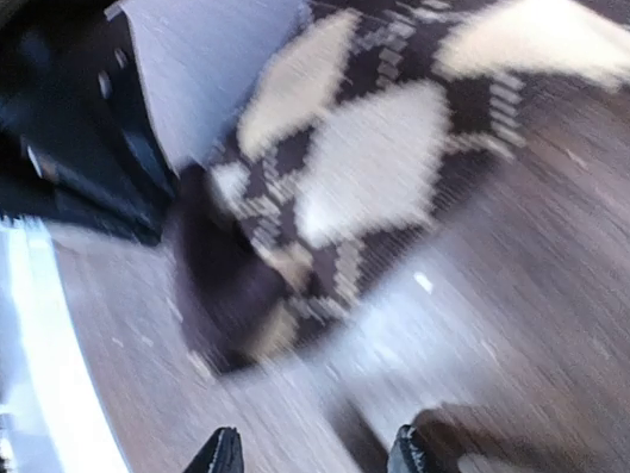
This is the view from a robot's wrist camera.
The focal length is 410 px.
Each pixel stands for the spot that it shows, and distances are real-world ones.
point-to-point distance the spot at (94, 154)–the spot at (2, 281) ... 47.0 cm
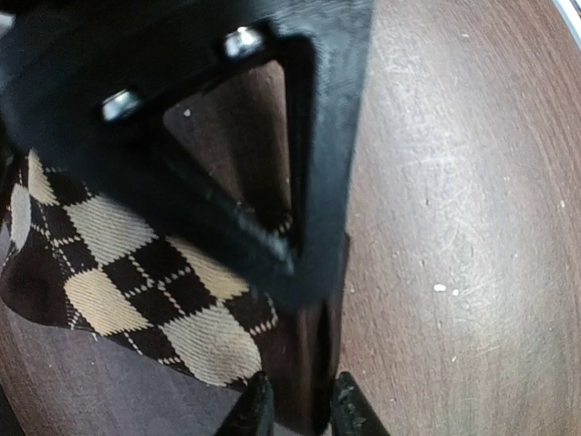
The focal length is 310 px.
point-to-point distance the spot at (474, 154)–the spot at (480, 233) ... 3.1 cm
